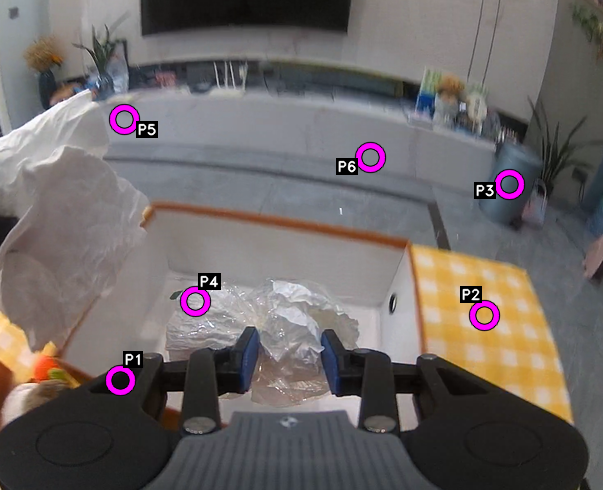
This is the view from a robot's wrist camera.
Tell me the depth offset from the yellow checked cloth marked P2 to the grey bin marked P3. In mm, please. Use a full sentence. The range offset of the grey bin marked P3 beyond the yellow checked cloth marked P2 is 854 mm.
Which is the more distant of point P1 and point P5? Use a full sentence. Ranking point P1 and point P5 by depth, the farther comes out as point P5.
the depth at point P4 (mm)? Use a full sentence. From the viewpoint of this photo, point P4 is 144 mm away.
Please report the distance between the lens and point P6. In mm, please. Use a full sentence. The distance from the camera to point P6 is 1541 mm.
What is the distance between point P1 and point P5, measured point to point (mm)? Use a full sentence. From point P1 to point P5 it is 2024 mm.
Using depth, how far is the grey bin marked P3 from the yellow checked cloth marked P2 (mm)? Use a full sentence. The distance of the grey bin marked P3 from the yellow checked cloth marked P2 is about 1208 mm.
